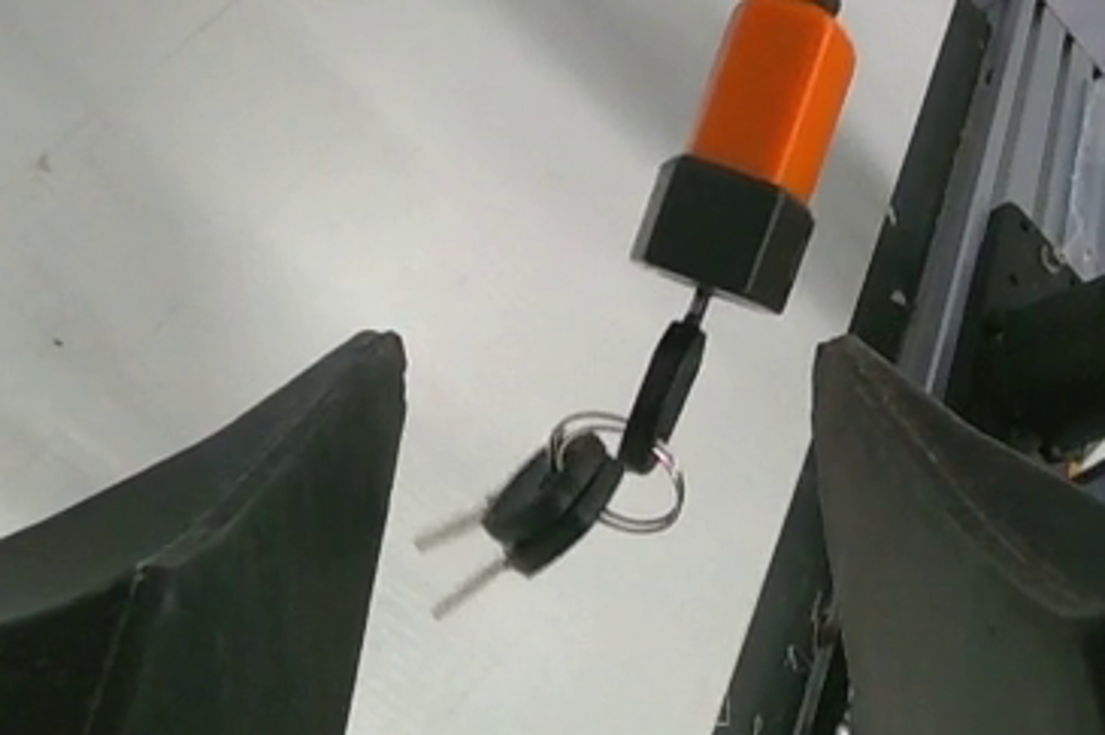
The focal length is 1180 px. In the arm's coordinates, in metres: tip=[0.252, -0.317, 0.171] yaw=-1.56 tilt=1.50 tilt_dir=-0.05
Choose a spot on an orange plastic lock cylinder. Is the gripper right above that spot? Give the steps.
Orange plastic lock cylinder: at (767, 125)
Where the gripper would land: (135, 622)
Gap right in the image ≈ 0.012 m
Gap up in the image ≈ 0.031 m
Image right, in the arm's axes = (cos(yaw), sin(yaw)) = (cos(-1.56), sin(-1.56)) = (0.011, -1.000)
Image up, in the arm's axes = (-sin(yaw), cos(yaw)) = (1.000, 0.011)
Move = gap right × image right + gap up × image up = 0.012 × (0.011, -1.000) + 0.031 × (1.000, 0.011) = (0.031, -0.012) m
Goal = tip + move = (0.252, -0.317) + (0.031, -0.012) = (0.283, -0.329) m
Distance to move = √(0.031² + (-0.012)²) = 0.033 m
Lined up (within 0.02 m)? 0.033 ≥ 0.02, so no
